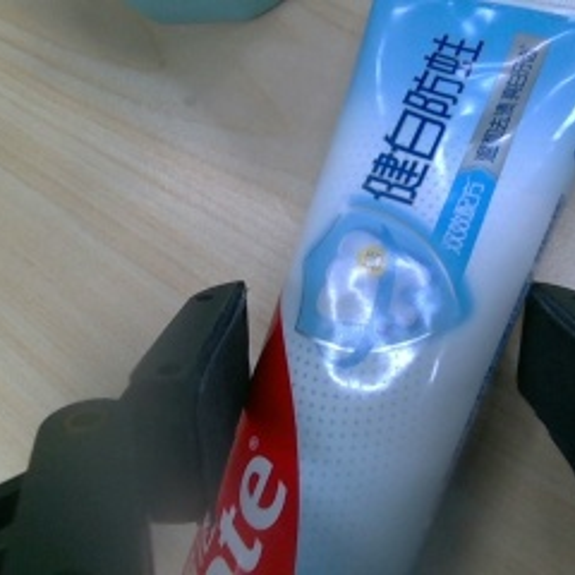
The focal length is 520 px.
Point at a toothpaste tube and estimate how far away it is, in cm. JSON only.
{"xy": [487, 82], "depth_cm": 10.0}
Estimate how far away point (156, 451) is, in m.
0.067
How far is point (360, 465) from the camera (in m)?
0.088
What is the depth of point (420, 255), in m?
0.093
